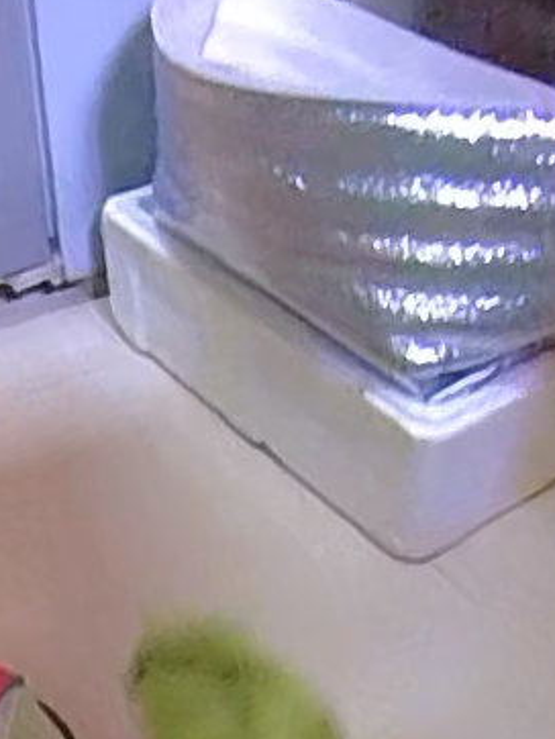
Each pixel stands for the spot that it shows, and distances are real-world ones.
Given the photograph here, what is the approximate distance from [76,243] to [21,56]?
0.453 ft

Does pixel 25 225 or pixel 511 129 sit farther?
pixel 25 225

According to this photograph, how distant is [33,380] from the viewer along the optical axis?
0.853 meters

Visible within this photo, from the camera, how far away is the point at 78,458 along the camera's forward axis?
82.8 centimetres

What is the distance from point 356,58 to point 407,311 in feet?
0.768

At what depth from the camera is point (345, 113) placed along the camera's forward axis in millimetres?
599

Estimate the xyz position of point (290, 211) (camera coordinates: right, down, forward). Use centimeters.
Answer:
(0.8, -8.6, 64.3)

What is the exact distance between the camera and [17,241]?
2.700 ft

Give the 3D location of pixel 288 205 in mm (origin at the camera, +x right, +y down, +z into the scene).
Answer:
(7, -89, 642)

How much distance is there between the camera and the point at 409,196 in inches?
23.71

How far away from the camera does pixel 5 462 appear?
0.833m

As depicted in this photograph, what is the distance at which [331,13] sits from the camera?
2.586ft

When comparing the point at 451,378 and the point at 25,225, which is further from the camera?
the point at 25,225

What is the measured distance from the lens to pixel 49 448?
834 mm

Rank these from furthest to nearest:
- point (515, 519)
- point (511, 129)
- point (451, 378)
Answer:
point (515, 519), point (451, 378), point (511, 129)

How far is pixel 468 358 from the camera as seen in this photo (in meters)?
0.638

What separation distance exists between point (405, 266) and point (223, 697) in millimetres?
264

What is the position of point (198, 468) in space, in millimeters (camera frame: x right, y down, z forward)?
(-54, 70, 799)

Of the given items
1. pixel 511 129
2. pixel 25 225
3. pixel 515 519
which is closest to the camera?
pixel 511 129

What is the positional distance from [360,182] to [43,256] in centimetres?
31.3

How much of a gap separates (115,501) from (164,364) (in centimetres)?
10.3

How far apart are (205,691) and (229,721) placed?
1.8cm

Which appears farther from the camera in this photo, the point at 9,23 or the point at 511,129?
the point at 9,23
